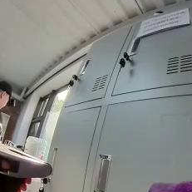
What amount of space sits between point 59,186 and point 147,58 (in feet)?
1.697

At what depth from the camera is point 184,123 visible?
19.3 cm

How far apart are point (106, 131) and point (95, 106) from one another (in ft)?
0.402

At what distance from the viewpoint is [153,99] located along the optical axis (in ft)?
0.923

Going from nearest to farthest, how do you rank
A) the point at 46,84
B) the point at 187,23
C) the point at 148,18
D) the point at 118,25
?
1. the point at 187,23
2. the point at 148,18
3. the point at 118,25
4. the point at 46,84

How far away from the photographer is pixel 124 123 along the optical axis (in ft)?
1.015

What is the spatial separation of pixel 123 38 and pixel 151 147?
1.685ft

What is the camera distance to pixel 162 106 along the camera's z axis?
25.1 centimetres

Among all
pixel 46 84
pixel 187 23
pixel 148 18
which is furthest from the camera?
pixel 46 84

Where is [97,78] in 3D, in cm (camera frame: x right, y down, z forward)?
(0.5, -6.8, 53.1)

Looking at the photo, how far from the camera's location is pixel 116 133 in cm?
31.1

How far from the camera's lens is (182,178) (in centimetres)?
14.4

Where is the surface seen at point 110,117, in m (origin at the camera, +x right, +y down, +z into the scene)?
(0.037, 0.059, 0.359)

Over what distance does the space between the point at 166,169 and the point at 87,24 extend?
213.8 centimetres

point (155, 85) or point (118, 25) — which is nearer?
point (155, 85)

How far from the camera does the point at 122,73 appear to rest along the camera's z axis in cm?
43.0

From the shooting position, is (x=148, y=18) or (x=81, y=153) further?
(x=148, y=18)

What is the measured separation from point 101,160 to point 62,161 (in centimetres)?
19.9

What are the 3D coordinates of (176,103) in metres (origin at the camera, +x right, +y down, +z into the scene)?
(0.164, 0.009, 0.229)

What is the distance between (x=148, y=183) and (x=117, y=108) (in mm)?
215

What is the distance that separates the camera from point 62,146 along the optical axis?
486 mm

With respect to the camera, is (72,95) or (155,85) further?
(72,95)

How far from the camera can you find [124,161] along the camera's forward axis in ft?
0.829
